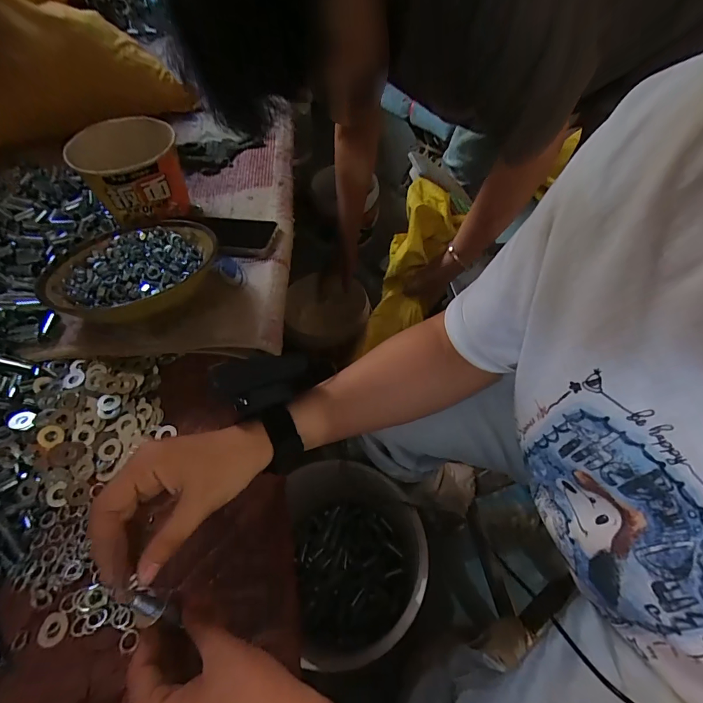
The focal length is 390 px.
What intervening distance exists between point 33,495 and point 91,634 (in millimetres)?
143

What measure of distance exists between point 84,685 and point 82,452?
0.618 feet

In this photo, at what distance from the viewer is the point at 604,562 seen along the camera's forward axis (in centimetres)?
26.4

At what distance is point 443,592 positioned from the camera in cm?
73.9

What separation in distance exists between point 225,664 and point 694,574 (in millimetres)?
255

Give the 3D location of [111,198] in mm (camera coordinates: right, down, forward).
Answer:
(-324, -206, 530)

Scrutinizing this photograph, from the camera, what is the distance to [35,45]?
2.330 feet

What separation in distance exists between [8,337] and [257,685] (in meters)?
0.441

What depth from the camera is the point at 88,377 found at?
41.6 centimetres

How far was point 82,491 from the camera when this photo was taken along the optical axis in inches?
14.28

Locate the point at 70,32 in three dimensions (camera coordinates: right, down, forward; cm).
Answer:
(-49.9, -56.6, 69.7)

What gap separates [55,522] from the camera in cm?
35.1

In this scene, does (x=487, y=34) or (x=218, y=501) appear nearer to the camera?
(x=218, y=501)

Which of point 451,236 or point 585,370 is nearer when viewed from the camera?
point 585,370

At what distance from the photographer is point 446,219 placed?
2.109 feet

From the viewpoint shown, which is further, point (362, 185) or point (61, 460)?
point (362, 185)

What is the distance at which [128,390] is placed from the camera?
41.3 centimetres

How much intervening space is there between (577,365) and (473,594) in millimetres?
669

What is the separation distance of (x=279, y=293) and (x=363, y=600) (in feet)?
1.786

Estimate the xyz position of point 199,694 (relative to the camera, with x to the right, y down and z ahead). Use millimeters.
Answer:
(-82, 185, 212)

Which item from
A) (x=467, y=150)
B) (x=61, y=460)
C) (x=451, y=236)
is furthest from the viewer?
(x=467, y=150)

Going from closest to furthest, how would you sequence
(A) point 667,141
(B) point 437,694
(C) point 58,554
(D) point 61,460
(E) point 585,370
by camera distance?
(A) point 667,141 → (E) point 585,370 → (C) point 58,554 → (D) point 61,460 → (B) point 437,694

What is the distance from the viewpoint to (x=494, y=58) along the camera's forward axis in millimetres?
395
